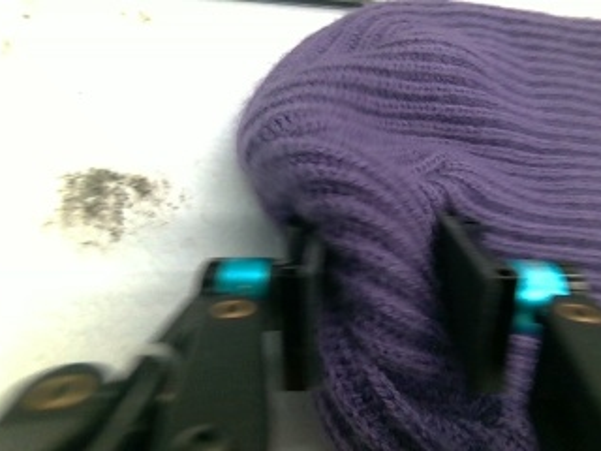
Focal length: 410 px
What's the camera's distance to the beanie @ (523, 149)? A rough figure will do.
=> I'd estimate 4 inches.
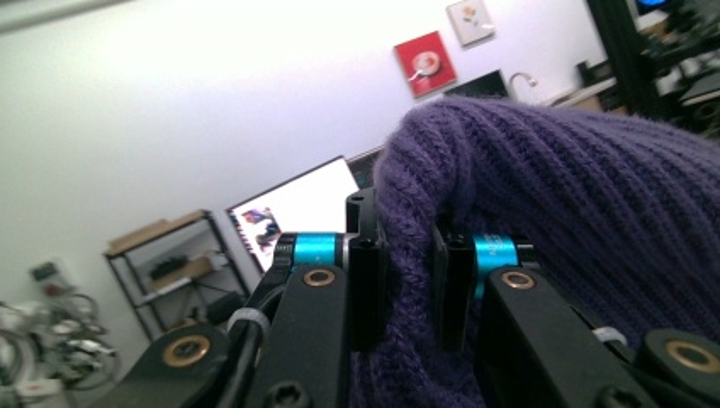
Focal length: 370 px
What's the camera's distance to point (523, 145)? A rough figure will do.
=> I'd estimate 5 inches.
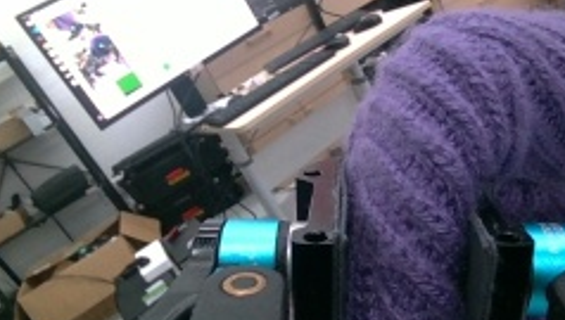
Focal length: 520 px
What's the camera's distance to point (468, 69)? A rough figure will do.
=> I'd estimate 4 inches.
